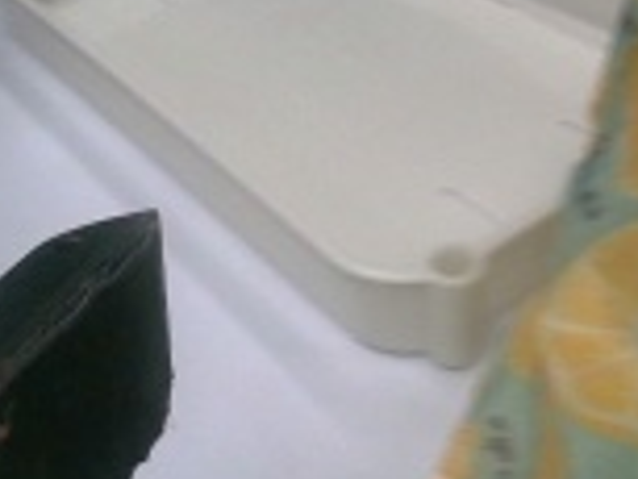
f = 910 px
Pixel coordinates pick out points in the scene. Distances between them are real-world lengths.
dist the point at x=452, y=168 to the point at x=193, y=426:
138 millimetres
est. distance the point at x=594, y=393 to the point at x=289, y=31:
291 millimetres
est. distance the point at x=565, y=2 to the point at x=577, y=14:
9 millimetres
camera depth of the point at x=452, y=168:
338 millimetres
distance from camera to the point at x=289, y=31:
425 millimetres
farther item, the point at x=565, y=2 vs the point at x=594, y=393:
the point at x=565, y=2
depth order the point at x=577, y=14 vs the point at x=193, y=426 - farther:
the point at x=577, y=14
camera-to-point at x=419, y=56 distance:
399 millimetres
